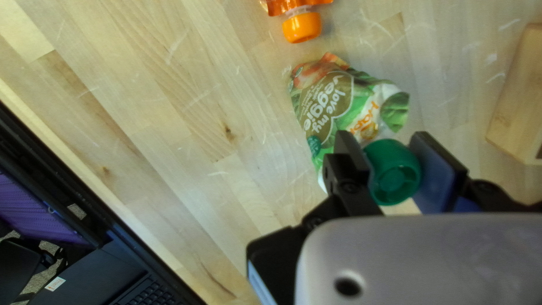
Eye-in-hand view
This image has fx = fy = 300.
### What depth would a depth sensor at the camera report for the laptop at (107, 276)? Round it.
Approximately 66 cm.

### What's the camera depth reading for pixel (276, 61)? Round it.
The camera is 27 cm from pixel (276, 61).

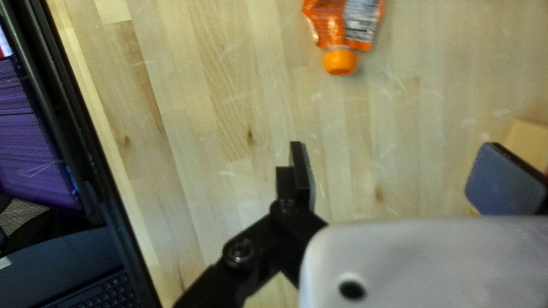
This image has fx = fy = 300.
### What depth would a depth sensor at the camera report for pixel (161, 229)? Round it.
Approximately 37 cm.

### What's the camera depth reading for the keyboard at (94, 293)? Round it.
The camera is 62 cm from the keyboard at (94, 293).

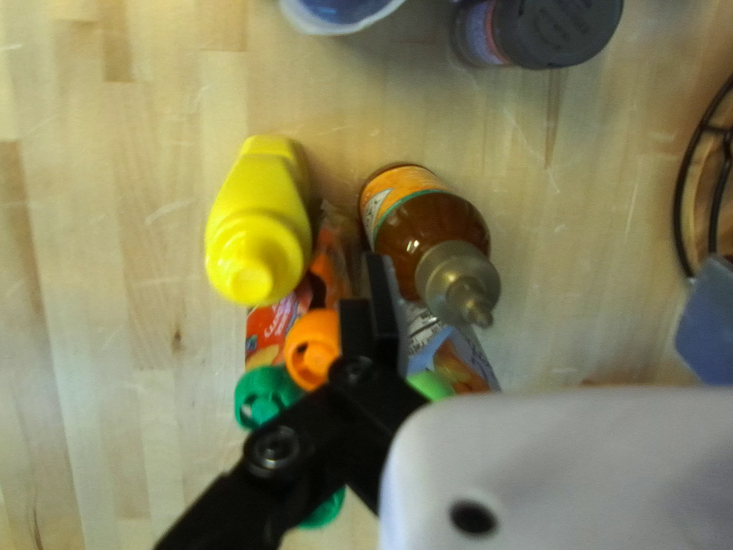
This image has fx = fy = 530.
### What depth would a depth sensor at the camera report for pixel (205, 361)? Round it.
Approximately 38 cm.

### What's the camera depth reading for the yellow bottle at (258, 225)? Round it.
The camera is 21 cm from the yellow bottle at (258, 225).

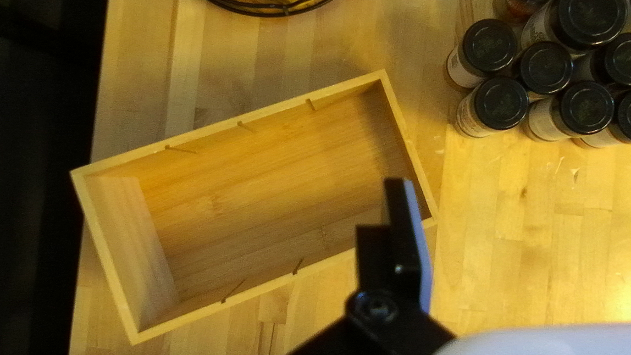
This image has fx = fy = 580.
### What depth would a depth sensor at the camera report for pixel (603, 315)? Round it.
Approximately 56 cm.

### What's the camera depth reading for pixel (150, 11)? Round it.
The camera is 59 cm from pixel (150, 11).

